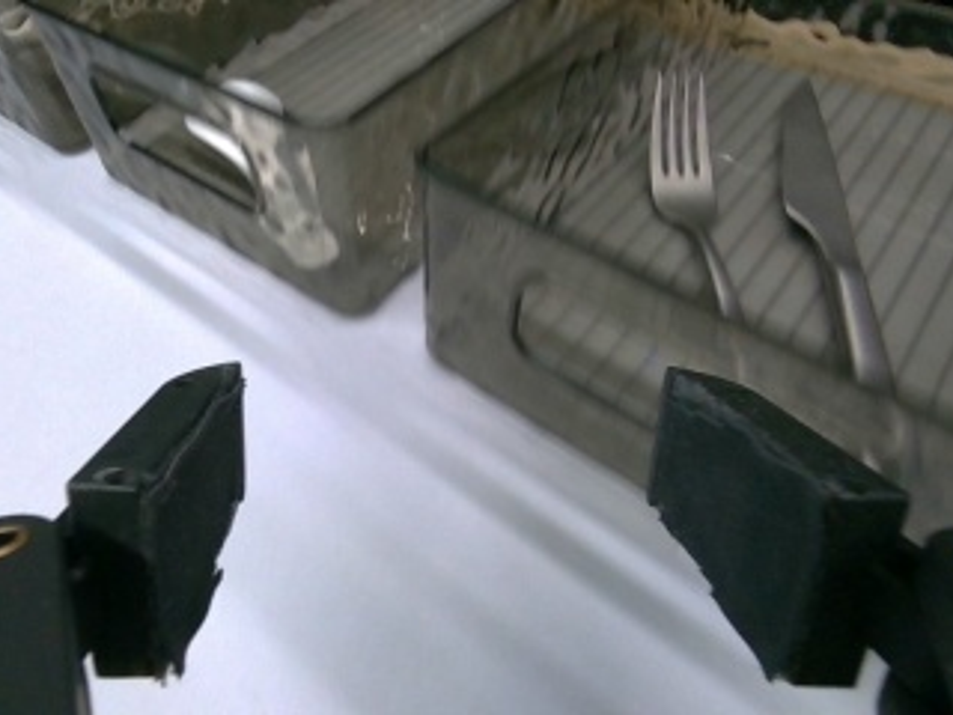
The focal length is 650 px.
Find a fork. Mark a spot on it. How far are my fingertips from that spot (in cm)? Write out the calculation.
Where the fingertips would meet: at (434, 395), depth ≈ 11.2 cm
Fork: at (683, 195), depth ≈ 24.7 cm
Forward = object depth − fingertip depth = 24.7 − 11.2 = 13.5 cm
Right of the fingertips ≈ 10.6 cm
Down from the fingertips ≈ -6.9 cm
Straight-line distance = √(forward² + right² + down²) = √(13.5² + 10.6² + (-6.9)²) = 18.5 cm
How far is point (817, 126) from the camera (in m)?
0.271
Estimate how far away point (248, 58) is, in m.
0.325
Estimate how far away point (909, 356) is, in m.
0.201
